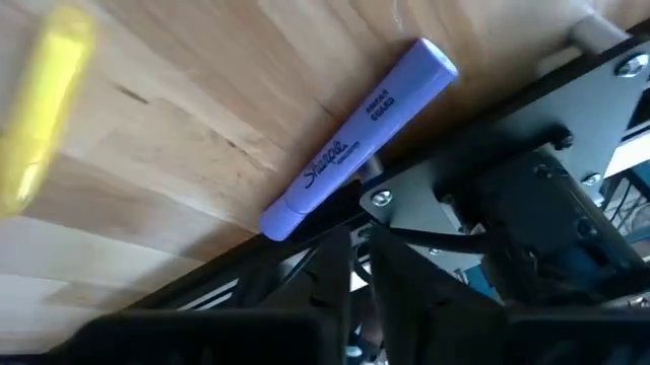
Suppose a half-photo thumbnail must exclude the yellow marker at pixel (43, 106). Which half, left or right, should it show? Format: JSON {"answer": "right"}
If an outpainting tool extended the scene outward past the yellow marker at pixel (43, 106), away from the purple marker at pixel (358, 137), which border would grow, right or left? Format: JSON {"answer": "left"}
